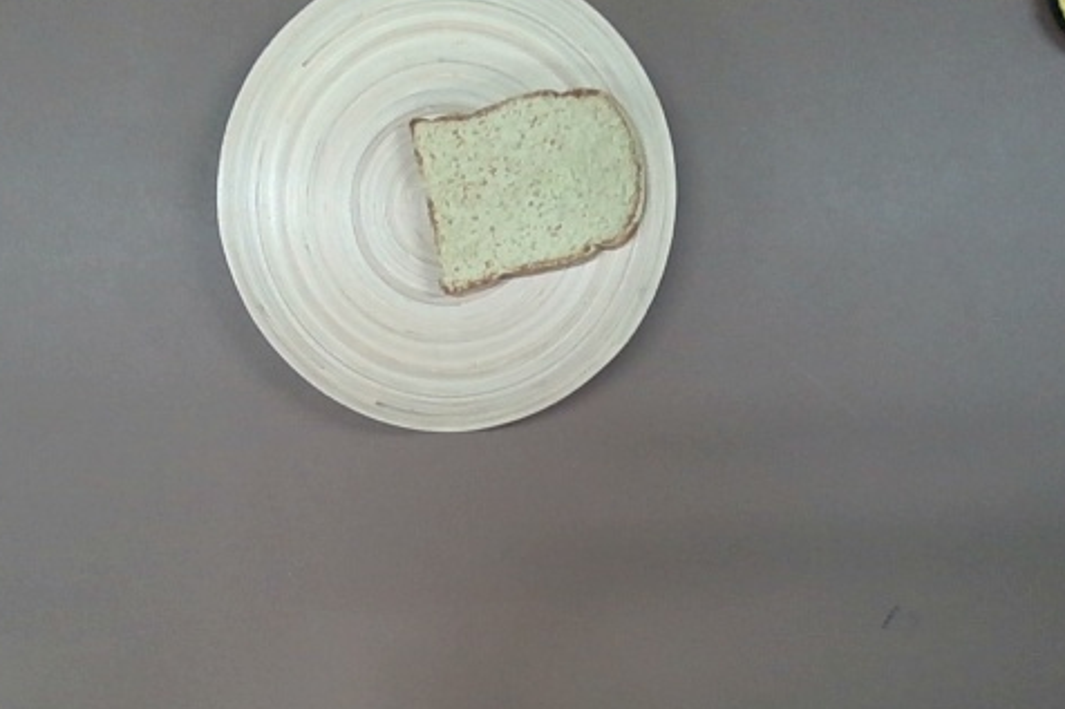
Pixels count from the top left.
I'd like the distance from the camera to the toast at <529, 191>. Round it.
58 cm
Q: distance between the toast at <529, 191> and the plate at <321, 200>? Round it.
14 cm
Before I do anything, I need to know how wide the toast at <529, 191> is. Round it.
15 cm
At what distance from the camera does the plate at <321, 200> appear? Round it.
60 cm
